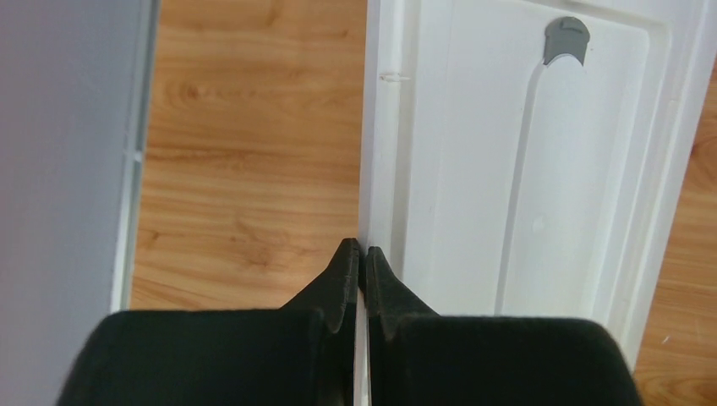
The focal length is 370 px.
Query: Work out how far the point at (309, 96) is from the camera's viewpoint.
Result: Maybe 28.6 cm.
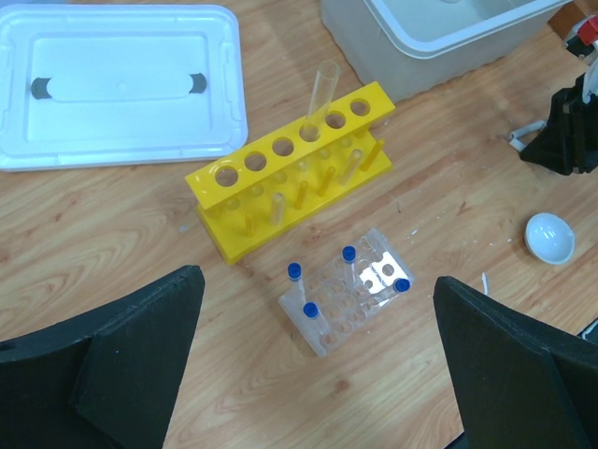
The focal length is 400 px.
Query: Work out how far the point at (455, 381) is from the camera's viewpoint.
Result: Maybe 12.2 cm.
